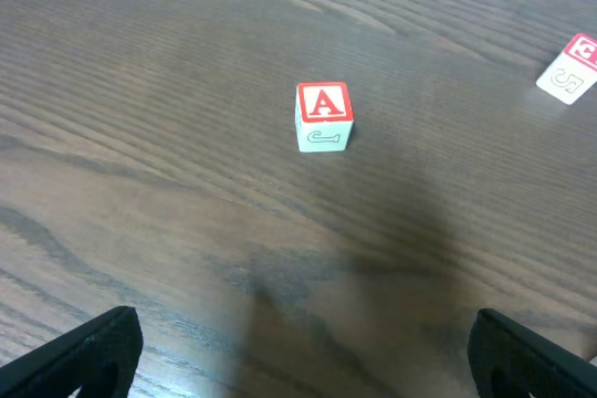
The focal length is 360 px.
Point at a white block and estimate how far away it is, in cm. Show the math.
Position in the image: (580, 65)
Edges: (560, 54), (594, 83)
Size in the image = √((594 - 560)² + (83 - 54)²) = 45 px
Real size ≈ 3.0 cm
Depth = focal length × real size / size in the image = 360 × 3.0 / 45 = 24.0 cm
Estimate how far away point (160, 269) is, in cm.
19.0
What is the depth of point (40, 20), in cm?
26.1
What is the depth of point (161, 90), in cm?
24.0
